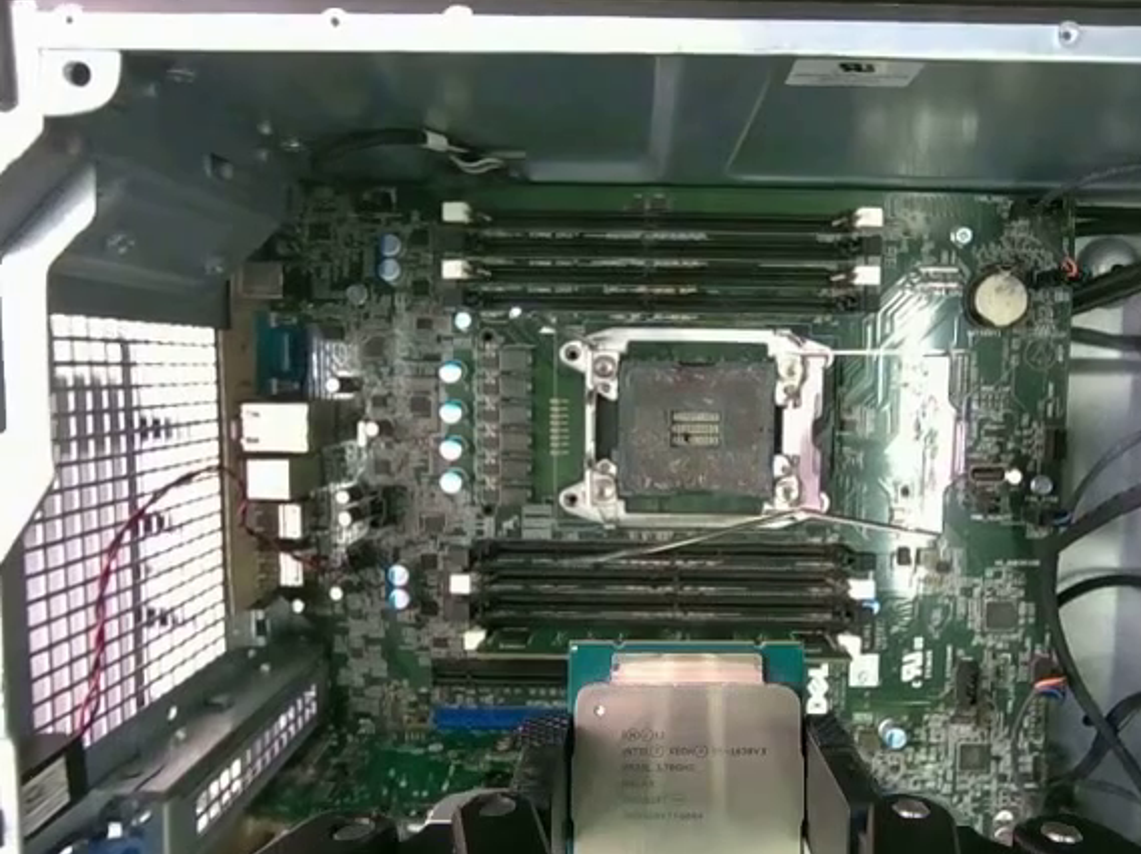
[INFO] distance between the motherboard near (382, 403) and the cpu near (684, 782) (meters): 0.20
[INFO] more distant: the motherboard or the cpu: motherboard
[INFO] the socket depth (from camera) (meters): 0.30
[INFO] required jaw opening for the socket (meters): 0.09
